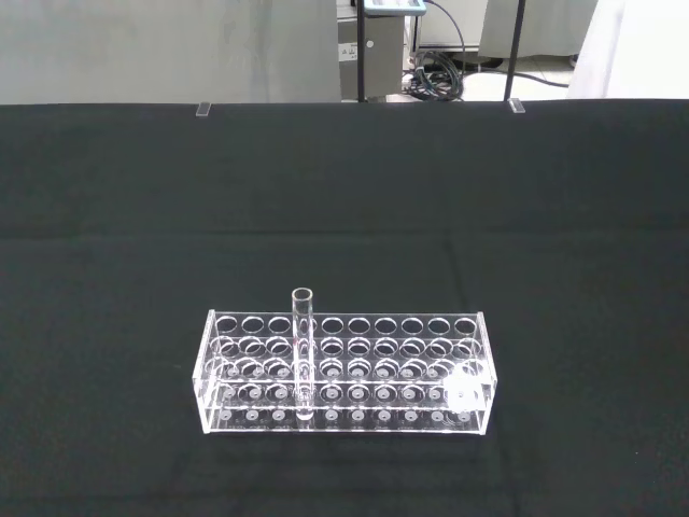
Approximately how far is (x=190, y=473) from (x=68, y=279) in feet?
0.99

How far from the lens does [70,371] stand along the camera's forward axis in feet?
2.11

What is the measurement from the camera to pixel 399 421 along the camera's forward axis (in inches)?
23.36

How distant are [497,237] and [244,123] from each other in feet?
1.45

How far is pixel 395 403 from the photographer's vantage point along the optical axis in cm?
57.8

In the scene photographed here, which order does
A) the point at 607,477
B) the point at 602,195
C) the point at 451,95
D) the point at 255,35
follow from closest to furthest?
the point at 607,477 → the point at 602,195 → the point at 255,35 → the point at 451,95

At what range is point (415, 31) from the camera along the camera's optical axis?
8.861 ft

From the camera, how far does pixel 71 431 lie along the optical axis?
592 millimetres

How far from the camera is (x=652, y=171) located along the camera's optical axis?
0.91 metres

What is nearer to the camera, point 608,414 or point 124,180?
point 608,414

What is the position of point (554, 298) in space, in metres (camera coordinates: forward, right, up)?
(0.720, 0.226, -0.043)

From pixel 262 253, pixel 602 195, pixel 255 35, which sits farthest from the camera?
pixel 255 35

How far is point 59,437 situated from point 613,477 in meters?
0.48

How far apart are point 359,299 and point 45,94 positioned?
1.09 m

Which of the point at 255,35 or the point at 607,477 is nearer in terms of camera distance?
the point at 607,477

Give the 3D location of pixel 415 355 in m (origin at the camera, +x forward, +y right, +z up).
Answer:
(0.579, 0.059, -0.085)

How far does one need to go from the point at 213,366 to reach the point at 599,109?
767 mm

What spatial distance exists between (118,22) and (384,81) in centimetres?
105.6

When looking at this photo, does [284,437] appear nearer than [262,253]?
Yes

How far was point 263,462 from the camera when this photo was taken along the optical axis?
0.57 meters

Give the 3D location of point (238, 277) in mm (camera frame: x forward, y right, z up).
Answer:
(745, -124, -20)

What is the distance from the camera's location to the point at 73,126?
39.47 inches

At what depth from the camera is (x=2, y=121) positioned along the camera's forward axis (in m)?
1.02
